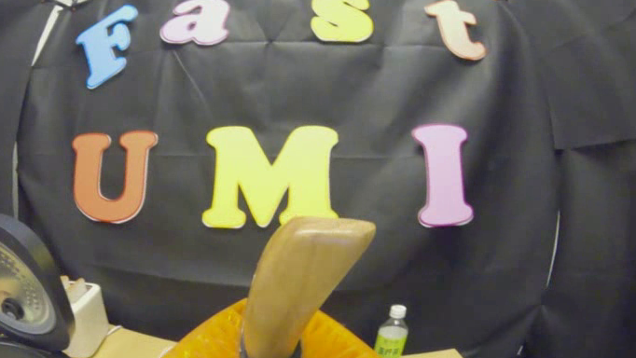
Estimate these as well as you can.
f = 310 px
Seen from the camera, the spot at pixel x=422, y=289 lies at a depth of 75.4 centimeters.
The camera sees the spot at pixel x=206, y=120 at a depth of 79.2 centimeters.
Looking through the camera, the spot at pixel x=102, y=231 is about 71.5 centimeters away.
